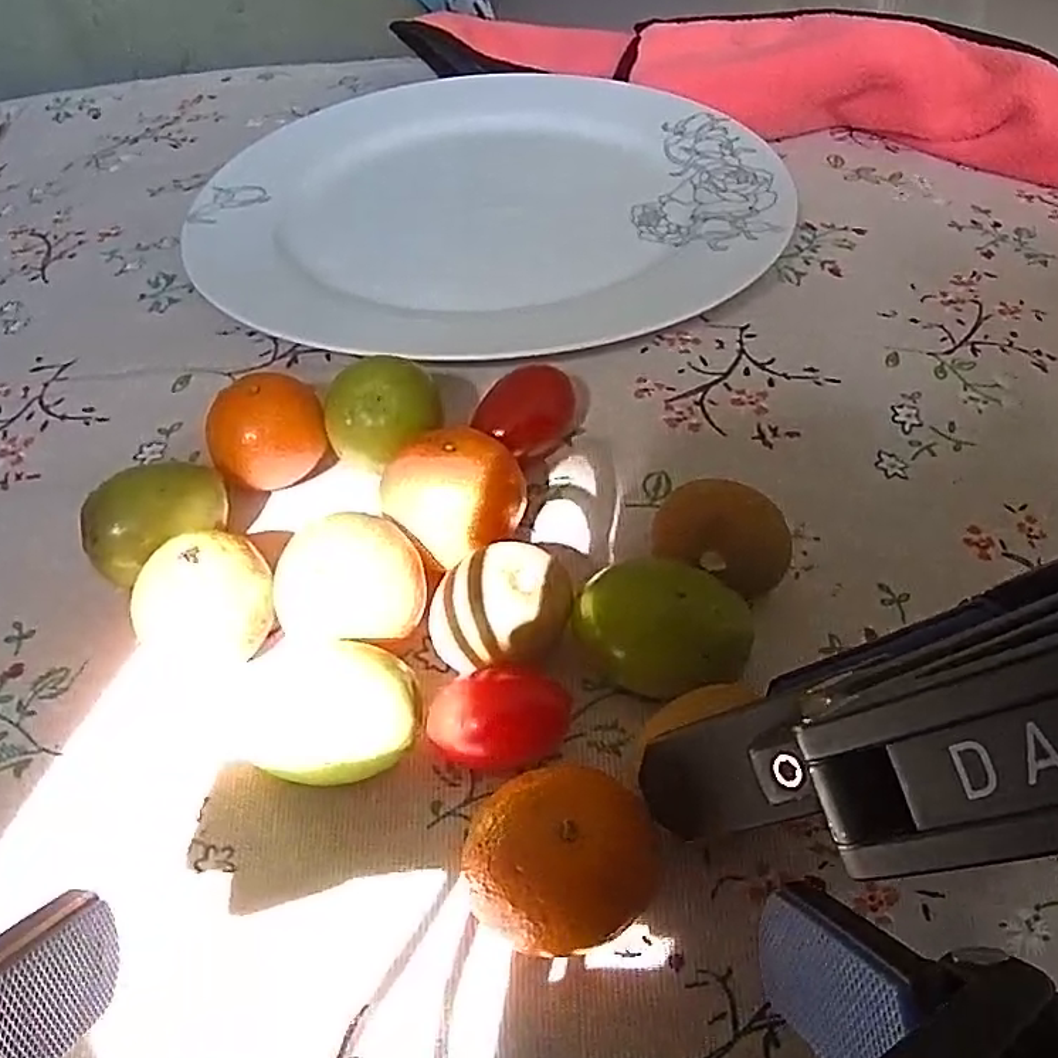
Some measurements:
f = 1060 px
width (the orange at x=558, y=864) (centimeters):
3.3
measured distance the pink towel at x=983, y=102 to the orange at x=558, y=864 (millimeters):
380
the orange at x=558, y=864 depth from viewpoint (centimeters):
17.1
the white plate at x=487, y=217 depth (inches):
13.3
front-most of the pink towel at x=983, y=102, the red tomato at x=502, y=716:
red tomato
